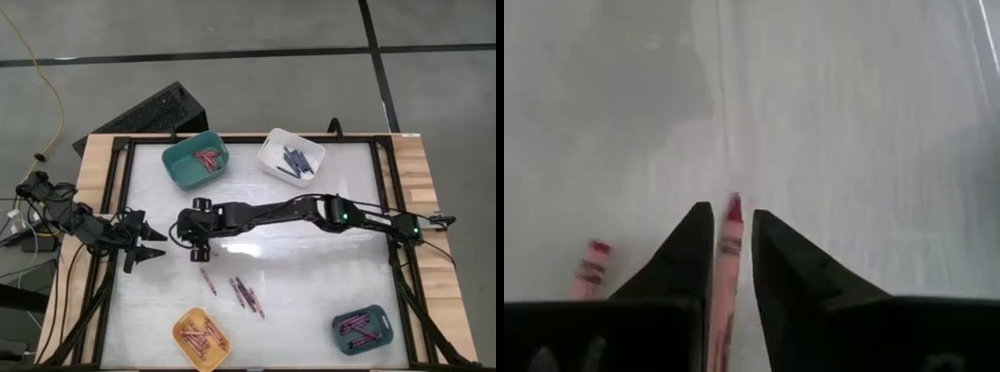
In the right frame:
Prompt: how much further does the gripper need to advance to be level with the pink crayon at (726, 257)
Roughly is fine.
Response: 0.08 m

